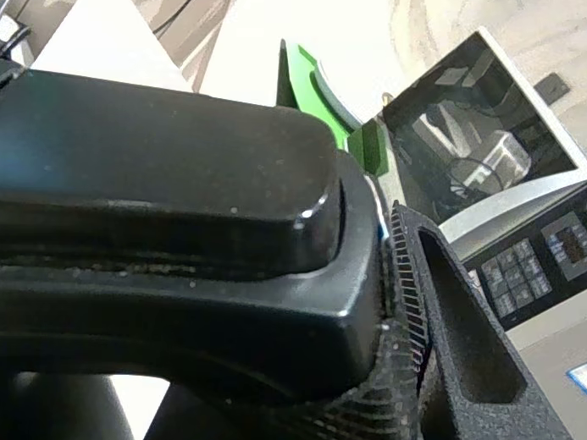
1. Please determine whether the spot at (449, 158) is closer to the camera than the handle seen at (512, 212). Reply YES or NO.
NO.
2. Please determine whether the spot at (550, 299) is closer to the camera than the spot at (521, 173). Reply YES or NO.
YES.
3. Please determine whether the spot at (503, 119) is closer to the camera than the spot at (541, 237). Reply YES or NO.
NO.
4. Please determine whether the spot at (524, 38) is closer to the camera than the spot at (523, 156). Reply YES or NO.
NO.
